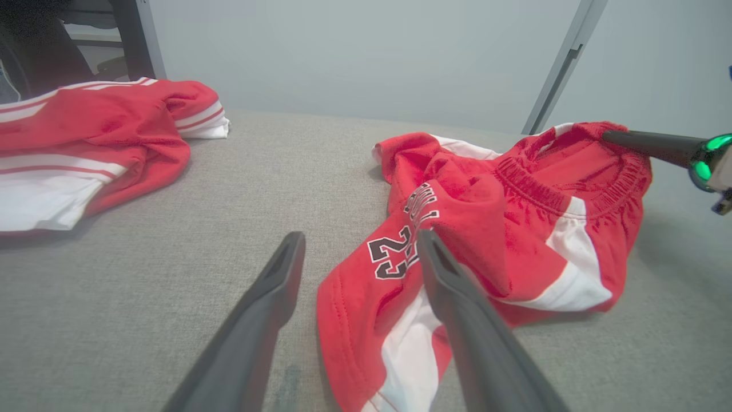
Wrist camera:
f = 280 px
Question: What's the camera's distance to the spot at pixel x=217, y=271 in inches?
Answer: 7.5in.

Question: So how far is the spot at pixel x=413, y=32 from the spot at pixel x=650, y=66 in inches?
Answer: Just about 26.3in.

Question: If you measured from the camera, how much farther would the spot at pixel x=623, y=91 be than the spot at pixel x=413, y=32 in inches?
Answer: Close to 5.0in.

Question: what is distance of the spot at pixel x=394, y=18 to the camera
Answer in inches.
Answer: I'd estimate 24.4in.

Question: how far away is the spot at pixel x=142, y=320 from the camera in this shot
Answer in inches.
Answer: It's roughly 6.3in from the lens.

